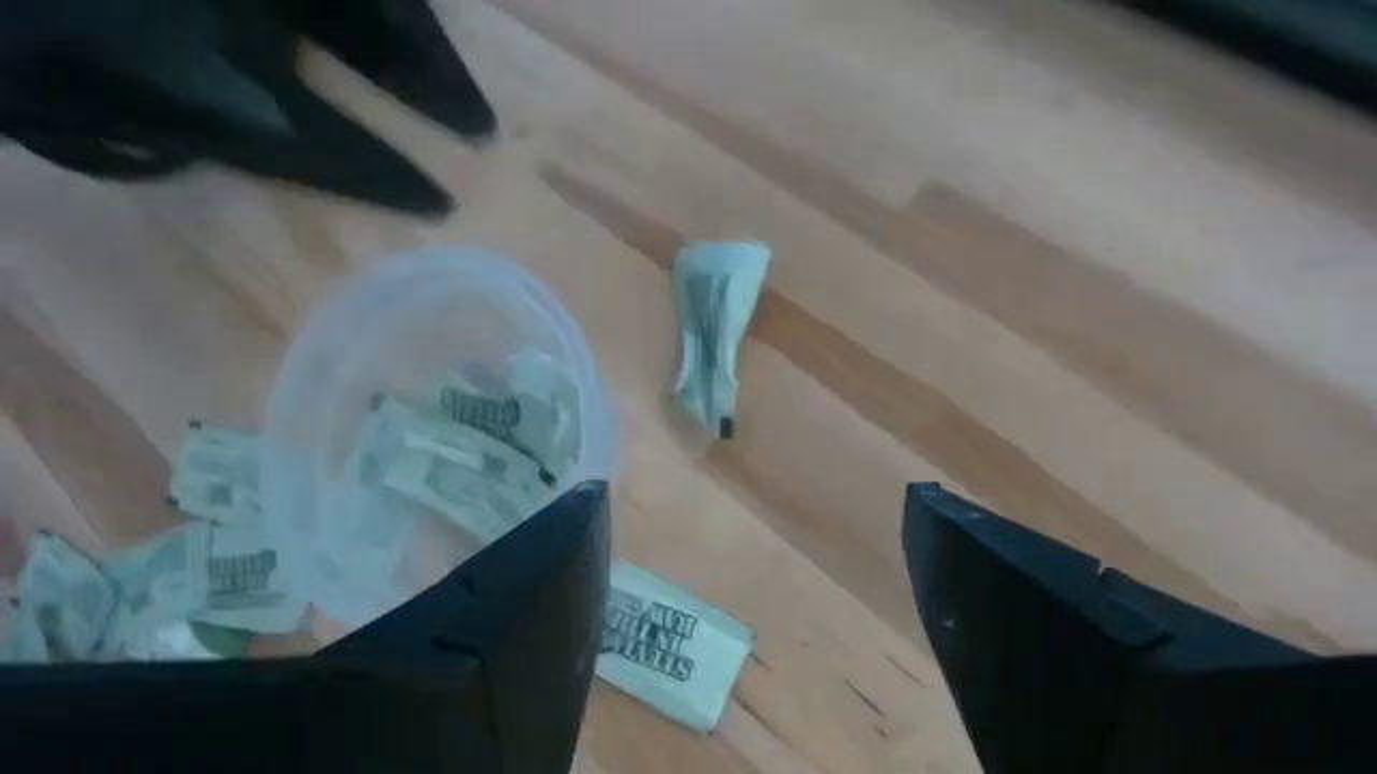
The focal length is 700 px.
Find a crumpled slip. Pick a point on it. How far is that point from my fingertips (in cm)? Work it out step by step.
Where the fingertips would meet: at (763, 508), depth ≈ 10.9 cm
Crumpled slip: at (711, 323), depth ≈ 22.2 cm
Ahead = object depth - fingertip depth = 22.2 - 10.9 = 11.3 cm
Right of the fingertips ≈ -0.5 cm
Down from the fingertips ≈ -3.9 cm
Distance = √(ahead² + right² + down²) = √(11.3² + (-0.5)² + (-3.9)²) = 12.0 cm
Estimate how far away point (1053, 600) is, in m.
0.069
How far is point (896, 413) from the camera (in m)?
0.206
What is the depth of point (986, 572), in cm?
8.1
